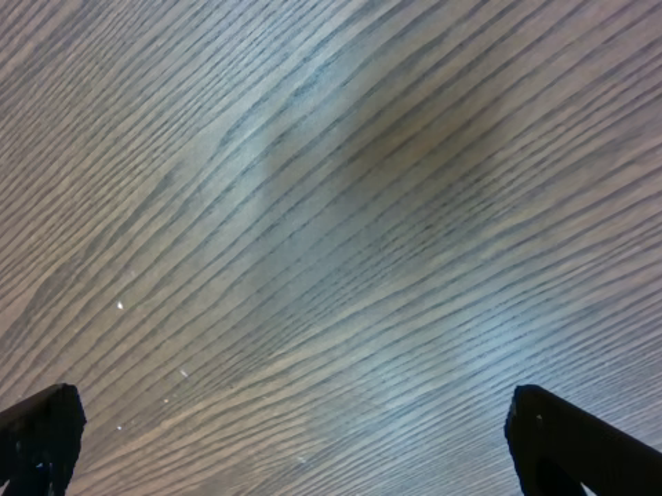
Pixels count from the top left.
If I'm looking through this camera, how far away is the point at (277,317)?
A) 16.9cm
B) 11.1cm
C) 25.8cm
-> C)
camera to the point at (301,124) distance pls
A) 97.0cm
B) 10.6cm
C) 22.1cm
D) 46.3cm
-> C)
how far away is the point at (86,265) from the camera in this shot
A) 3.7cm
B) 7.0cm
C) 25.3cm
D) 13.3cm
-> C)
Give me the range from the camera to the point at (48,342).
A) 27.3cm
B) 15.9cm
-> A)
